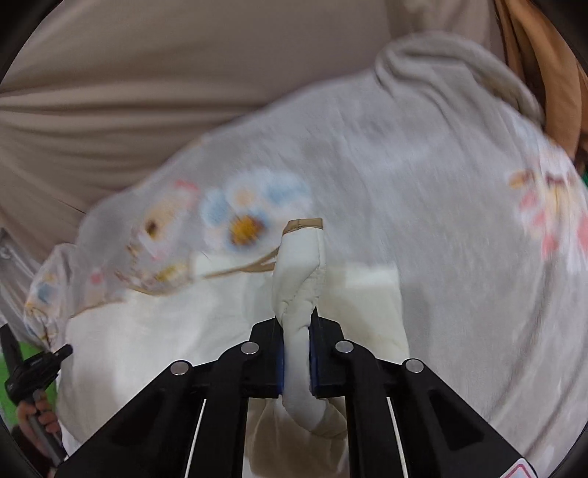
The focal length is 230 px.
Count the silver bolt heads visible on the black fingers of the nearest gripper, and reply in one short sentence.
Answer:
There are four silver bolt heads visible.
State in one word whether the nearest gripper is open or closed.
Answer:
Closed
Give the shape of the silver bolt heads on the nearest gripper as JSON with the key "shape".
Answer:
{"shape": "round"}
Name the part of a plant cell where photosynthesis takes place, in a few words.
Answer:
The chloroplast
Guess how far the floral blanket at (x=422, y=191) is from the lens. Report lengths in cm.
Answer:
22.9
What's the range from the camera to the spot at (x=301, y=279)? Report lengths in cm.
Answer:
11.2
